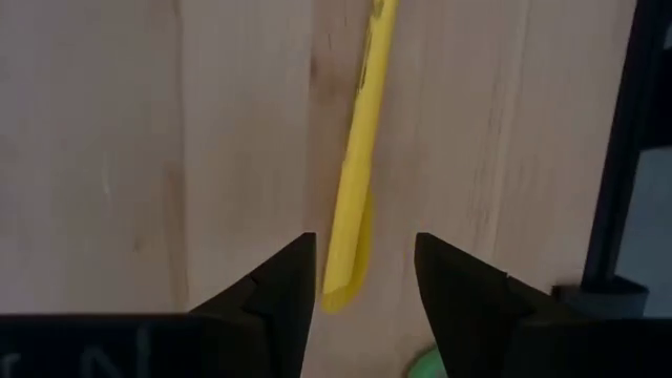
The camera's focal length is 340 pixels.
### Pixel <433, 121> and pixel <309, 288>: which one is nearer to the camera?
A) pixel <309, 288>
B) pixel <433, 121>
A)

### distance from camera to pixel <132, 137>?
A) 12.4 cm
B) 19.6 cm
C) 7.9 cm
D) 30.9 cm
A)

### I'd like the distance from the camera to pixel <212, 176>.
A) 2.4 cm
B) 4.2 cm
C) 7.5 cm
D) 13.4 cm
D)

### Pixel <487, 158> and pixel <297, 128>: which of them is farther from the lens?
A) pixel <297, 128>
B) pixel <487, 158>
B)

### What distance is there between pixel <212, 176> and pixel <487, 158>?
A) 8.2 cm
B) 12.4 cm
B)

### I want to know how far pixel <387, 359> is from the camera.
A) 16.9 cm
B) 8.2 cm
A)

